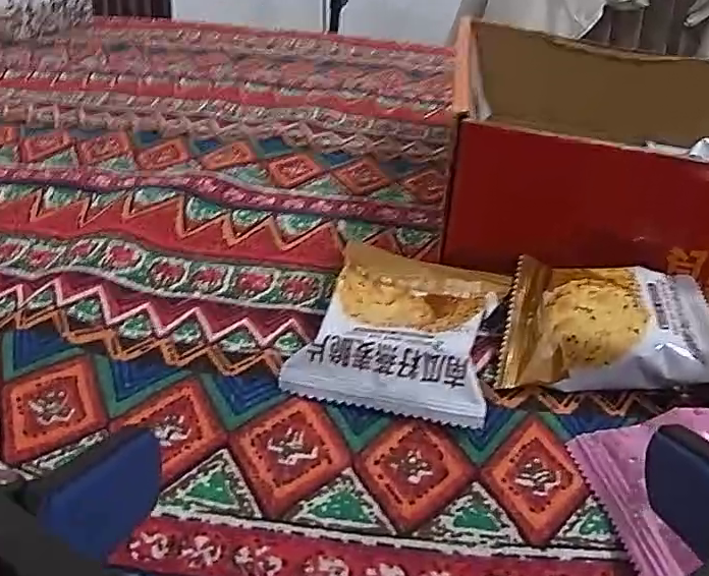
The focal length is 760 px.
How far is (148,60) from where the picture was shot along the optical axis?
55.9 cm

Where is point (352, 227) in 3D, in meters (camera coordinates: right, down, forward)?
(-0.001, -0.027, 0.339)

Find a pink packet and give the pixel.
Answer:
[626,483]

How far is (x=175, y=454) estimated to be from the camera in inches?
8.12

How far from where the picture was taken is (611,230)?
27.2 cm

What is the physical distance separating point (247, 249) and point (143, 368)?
88 millimetres

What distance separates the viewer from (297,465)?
0.207m

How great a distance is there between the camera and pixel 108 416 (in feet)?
0.710

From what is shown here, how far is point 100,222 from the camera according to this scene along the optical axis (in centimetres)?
31.7

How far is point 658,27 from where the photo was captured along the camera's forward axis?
1.139 m

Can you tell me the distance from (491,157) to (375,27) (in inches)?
64.40

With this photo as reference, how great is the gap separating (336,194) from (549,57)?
0.187m

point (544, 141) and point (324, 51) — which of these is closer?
point (544, 141)

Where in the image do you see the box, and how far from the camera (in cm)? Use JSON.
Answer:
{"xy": [616, 219], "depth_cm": 27.0}

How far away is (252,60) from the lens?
58.3 centimetres

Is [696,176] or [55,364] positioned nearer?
[55,364]

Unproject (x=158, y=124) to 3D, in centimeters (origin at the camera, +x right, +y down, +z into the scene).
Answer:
(-11.7, -9.5, 43.5)

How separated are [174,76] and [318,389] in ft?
1.218

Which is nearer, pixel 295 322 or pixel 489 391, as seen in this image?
pixel 489 391
